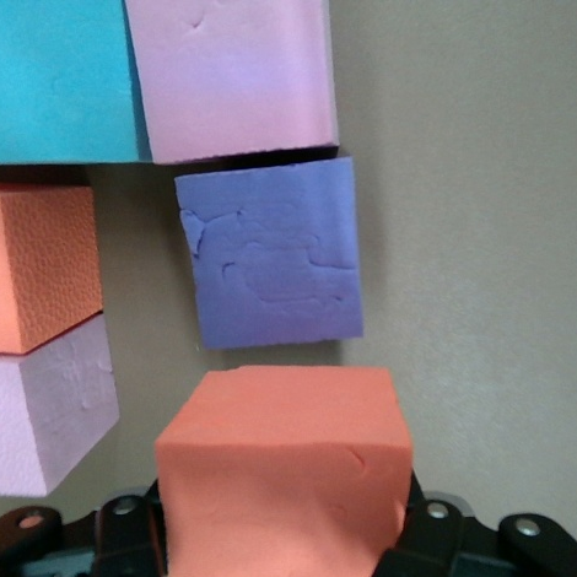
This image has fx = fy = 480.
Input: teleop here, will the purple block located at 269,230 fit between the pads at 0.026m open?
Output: Nope
